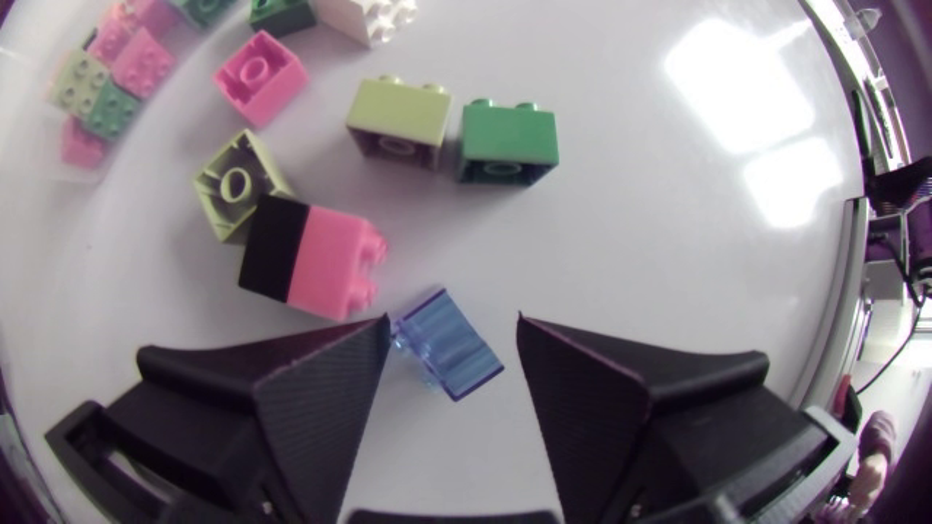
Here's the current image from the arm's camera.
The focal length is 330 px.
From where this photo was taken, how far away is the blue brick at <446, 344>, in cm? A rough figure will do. I'd estimate 9 cm.
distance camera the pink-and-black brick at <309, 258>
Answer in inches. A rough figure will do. Roughly 4 in from the viewpoint.
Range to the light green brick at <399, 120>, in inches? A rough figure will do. I'd say 4 in.
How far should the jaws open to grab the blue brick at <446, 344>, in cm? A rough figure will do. Somewhere near 2 cm.
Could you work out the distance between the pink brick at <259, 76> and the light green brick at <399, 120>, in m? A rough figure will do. Roughly 0.07 m in a straight line.
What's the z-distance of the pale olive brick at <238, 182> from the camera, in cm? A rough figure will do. About 11 cm from the camera.
